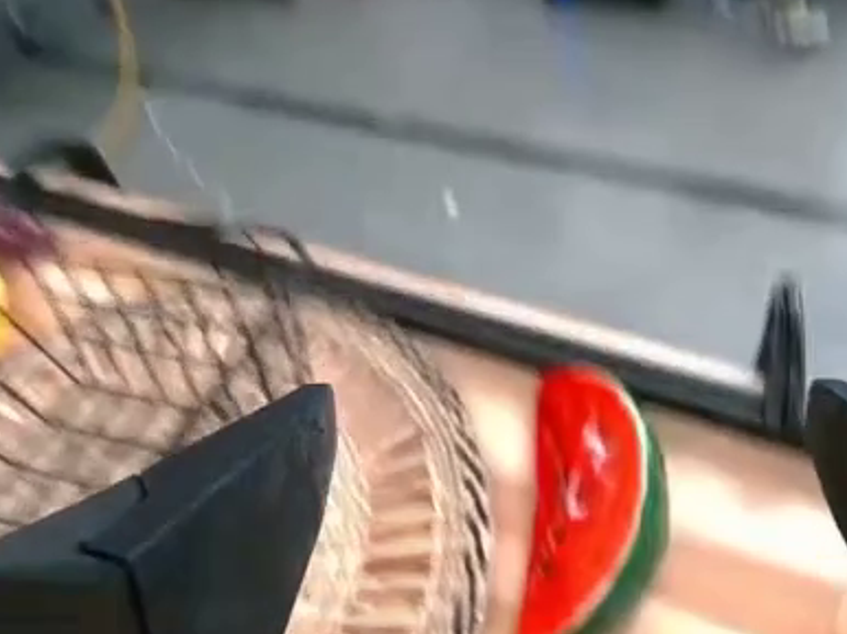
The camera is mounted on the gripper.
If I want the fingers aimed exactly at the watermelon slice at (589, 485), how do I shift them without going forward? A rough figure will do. Right 2 centimetres, down 14 centimetres.
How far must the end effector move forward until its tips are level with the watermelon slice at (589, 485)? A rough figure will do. ~18 centimetres.
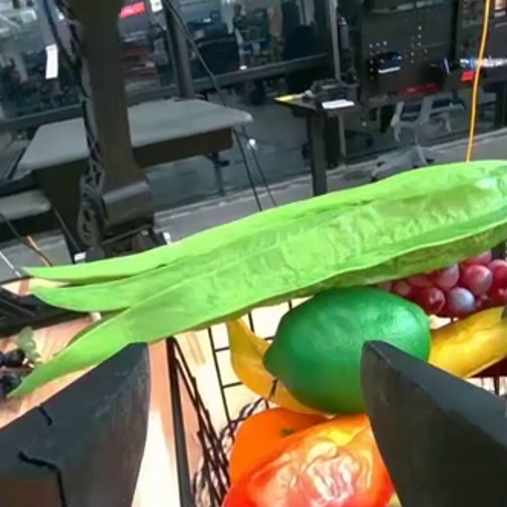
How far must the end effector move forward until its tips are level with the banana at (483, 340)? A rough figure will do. ~15 centimetres.
